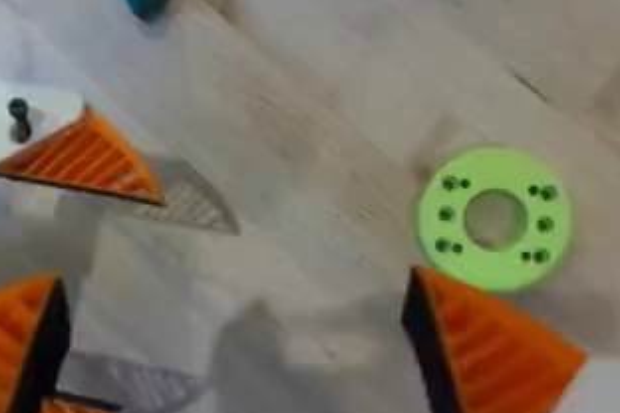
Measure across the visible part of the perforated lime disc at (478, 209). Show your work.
Real size ≈ 9.0 cm
Opposite edges: (427, 184), (564, 252)
Apparent size = √((564 - 427)² + (252 - 184)²) = 153 px
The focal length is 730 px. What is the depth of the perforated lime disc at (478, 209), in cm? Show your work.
Depth = focal length · real size / apparent size = 730 · 9.0 / 153 = 42.9 cm
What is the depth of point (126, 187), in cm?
34.0
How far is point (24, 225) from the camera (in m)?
0.512
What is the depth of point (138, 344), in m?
0.494
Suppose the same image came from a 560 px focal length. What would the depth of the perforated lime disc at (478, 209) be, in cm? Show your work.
Depth = focal length · real size / apparent size = 560 · 9.0 / 153 = 32.9 cm
